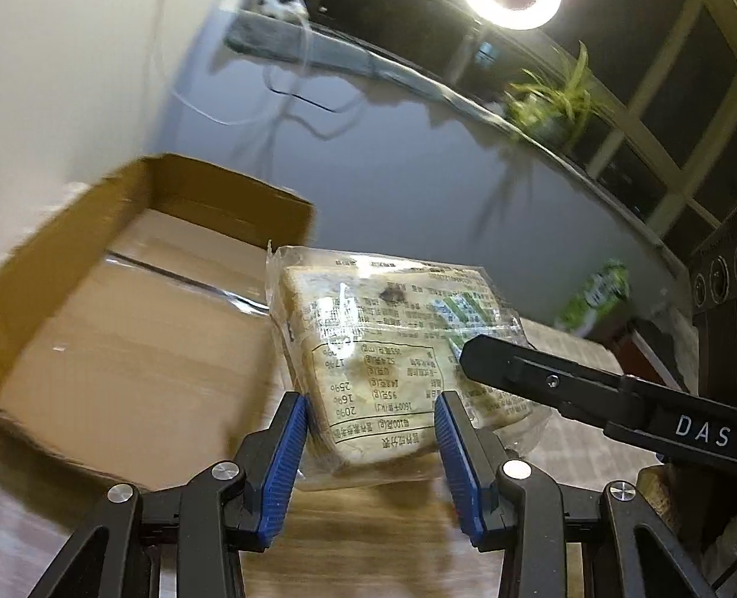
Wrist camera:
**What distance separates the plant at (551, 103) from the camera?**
635 mm

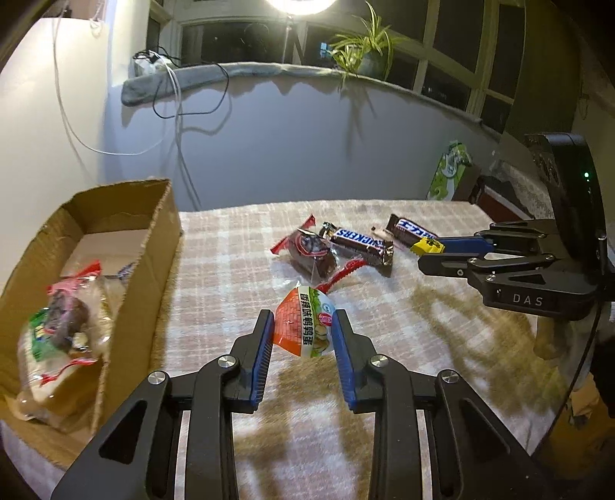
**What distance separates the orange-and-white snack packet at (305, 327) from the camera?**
116 mm

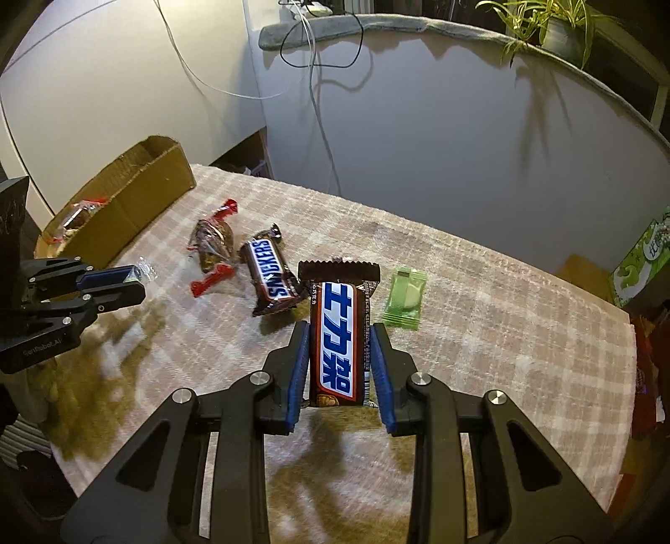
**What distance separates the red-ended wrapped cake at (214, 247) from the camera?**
182 mm

